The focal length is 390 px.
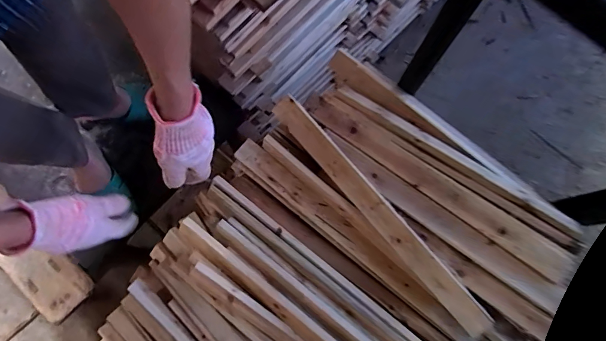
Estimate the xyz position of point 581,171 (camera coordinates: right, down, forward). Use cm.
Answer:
(109.2, 0.6, 153.1)

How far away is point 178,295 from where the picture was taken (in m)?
0.72

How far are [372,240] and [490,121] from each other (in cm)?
120.1

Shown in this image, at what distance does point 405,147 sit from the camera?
2.222 ft

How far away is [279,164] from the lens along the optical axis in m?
0.71

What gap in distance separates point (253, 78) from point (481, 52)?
48.74 inches

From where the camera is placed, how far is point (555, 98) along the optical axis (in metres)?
1.61

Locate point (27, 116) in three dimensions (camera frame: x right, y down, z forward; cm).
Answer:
(-44.3, -8.6, 62.8)

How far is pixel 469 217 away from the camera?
2.057 ft

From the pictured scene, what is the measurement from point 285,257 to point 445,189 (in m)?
0.30

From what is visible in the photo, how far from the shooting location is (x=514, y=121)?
1613 mm

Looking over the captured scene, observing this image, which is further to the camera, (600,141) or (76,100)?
(600,141)

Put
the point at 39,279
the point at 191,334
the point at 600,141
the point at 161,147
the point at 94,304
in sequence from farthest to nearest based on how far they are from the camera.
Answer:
1. the point at 600,141
2. the point at 94,304
3. the point at 39,279
4. the point at 191,334
5. the point at 161,147

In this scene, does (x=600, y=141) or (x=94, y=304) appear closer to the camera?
(x=94, y=304)

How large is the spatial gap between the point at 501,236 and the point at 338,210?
261 millimetres

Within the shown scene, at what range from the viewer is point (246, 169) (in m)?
0.71

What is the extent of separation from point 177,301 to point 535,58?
1.65 meters

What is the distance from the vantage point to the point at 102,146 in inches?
34.80

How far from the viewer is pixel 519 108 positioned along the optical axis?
1.62 meters

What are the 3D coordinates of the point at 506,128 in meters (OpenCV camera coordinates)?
(0.836, -0.174, 1.608)

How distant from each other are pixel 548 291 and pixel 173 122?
594mm

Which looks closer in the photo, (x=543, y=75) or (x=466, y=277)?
(x=466, y=277)

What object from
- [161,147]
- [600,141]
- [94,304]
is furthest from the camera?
[600,141]
